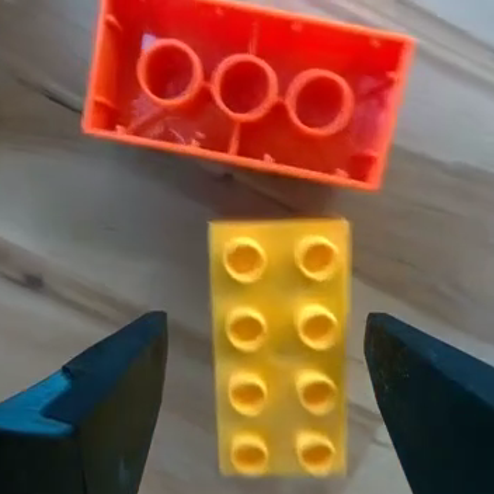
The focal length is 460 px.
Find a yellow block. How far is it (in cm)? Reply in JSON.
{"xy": [279, 260], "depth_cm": 10.2}
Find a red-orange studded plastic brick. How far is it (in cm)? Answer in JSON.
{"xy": [251, 87], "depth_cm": 9.7}
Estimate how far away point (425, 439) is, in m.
0.081
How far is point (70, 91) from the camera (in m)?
0.117
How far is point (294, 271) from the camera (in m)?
0.103
